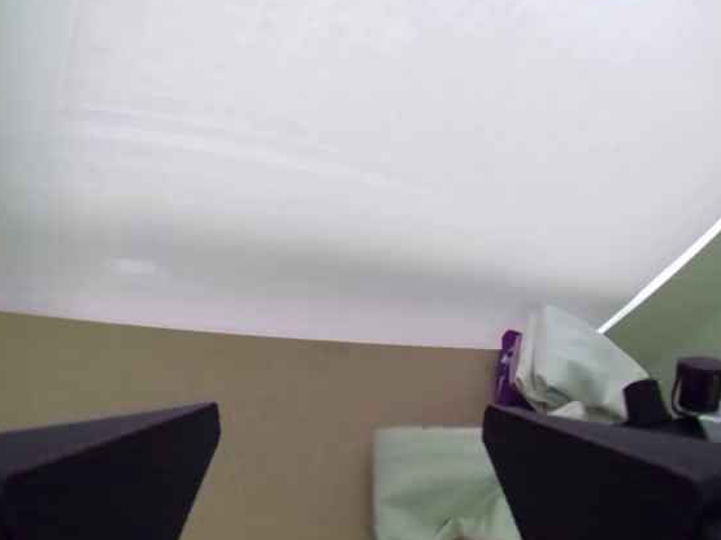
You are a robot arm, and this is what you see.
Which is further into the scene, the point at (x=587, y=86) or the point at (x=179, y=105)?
the point at (x=587, y=86)
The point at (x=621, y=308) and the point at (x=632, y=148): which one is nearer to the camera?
the point at (x=632, y=148)
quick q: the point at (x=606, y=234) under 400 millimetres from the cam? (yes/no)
no
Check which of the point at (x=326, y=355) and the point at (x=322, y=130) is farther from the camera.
the point at (x=326, y=355)
